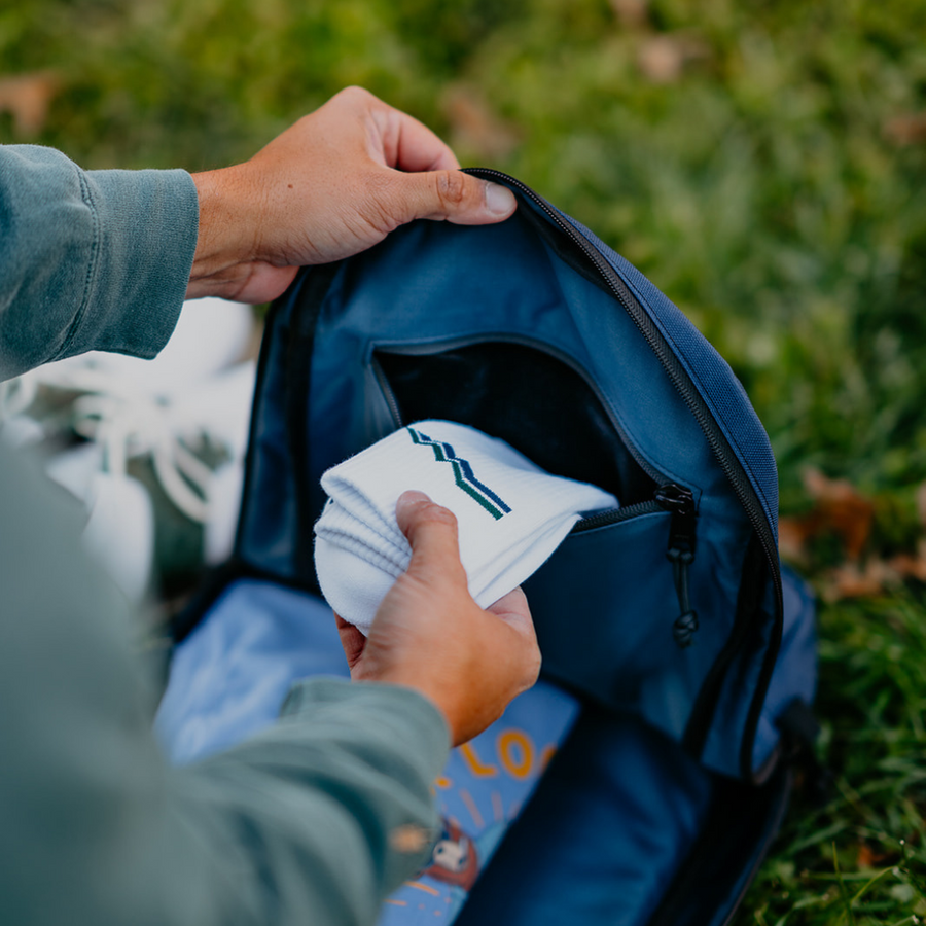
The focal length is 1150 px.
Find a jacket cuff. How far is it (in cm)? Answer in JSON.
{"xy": [137, 260], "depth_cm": 59.7}
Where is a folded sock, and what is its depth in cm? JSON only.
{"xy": [455, 483], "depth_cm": 57.3}
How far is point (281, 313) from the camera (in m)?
0.67
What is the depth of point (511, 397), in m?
0.65
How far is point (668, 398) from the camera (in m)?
0.57
